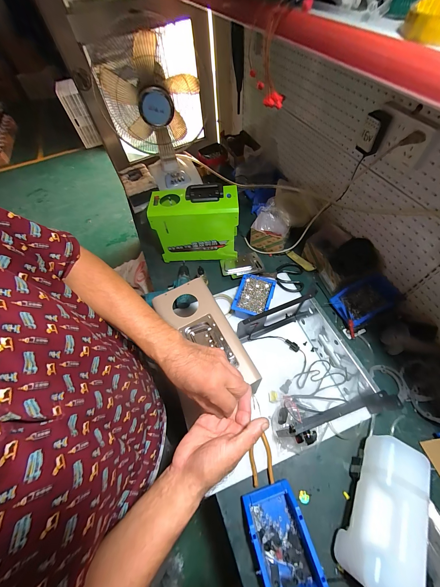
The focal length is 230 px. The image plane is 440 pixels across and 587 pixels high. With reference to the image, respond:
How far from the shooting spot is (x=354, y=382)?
2.129 feet

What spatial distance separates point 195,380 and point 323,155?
2.921ft

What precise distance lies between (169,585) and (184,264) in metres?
1.21

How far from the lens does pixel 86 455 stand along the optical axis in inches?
8.77

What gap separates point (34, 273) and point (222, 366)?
0.27m

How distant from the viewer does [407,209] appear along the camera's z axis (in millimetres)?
614

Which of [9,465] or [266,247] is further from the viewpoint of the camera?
[266,247]

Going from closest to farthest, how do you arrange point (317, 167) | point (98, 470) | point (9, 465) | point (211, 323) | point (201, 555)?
point (9, 465) → point (98, 470) → point (211, 323) → point (317, 167) → point (201, 555)

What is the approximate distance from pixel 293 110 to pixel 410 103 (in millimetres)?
431

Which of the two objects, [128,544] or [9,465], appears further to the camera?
[128,544]

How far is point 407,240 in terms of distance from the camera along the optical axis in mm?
645

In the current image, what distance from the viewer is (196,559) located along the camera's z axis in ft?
3.36

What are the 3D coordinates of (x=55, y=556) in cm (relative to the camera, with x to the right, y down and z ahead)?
(-13.4, 21.4, 18.4)

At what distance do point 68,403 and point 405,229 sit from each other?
84.2 centimetres

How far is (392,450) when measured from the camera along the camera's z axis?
479mm

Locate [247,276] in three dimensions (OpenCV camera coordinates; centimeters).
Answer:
(10.1, -6.1, 81.9)

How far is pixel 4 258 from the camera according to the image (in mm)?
238

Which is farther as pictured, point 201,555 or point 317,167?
point 201,555

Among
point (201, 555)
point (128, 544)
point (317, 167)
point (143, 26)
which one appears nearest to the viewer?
point (128, 544)

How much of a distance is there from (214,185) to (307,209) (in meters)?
0.39

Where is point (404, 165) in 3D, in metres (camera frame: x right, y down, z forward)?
(0.461, -0.320, 0.567)

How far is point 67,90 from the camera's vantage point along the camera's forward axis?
6.550ft

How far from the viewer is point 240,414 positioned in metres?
0.36
